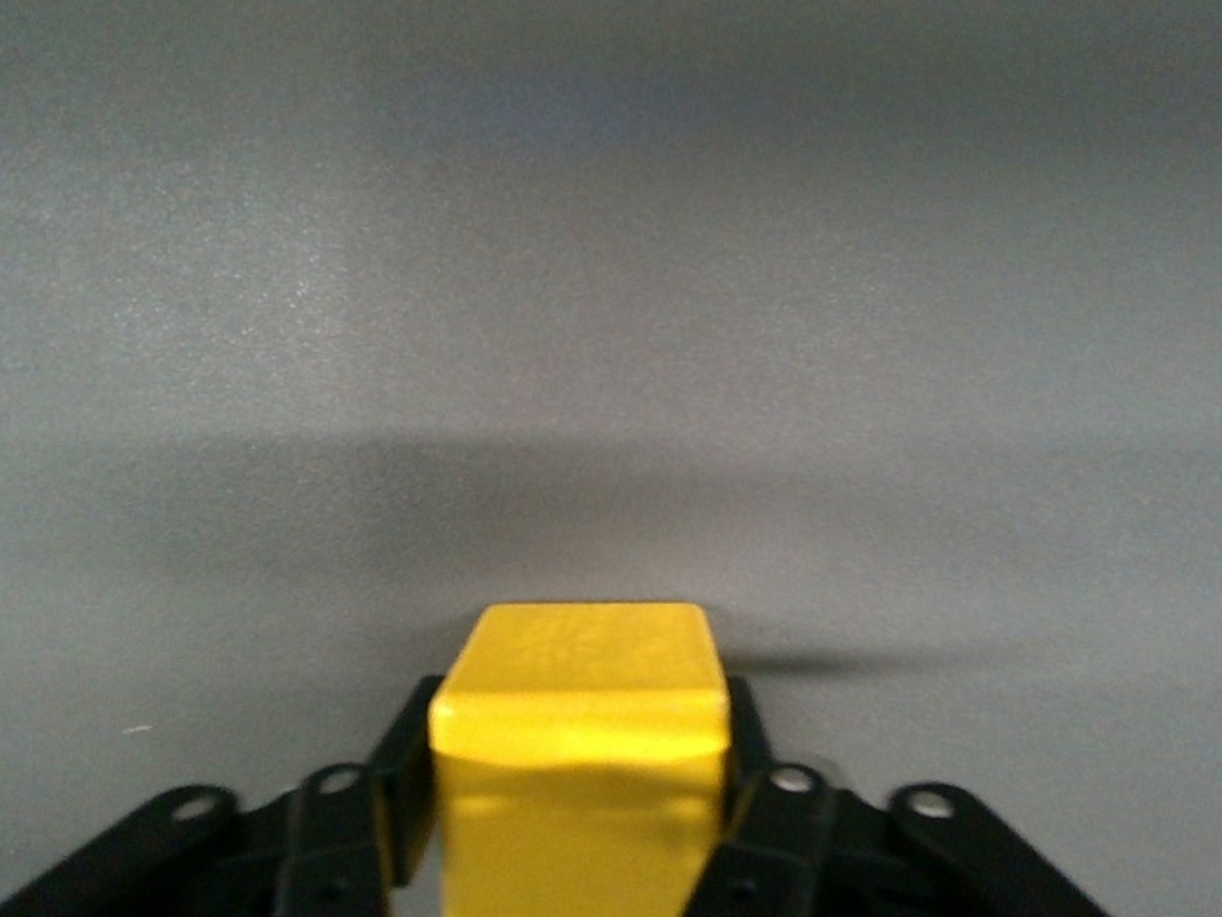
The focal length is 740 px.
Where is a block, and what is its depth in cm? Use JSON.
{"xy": [581, 755], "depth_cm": 12.0}
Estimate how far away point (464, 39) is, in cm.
15.3
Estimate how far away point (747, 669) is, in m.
0.170
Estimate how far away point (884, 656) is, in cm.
16.9
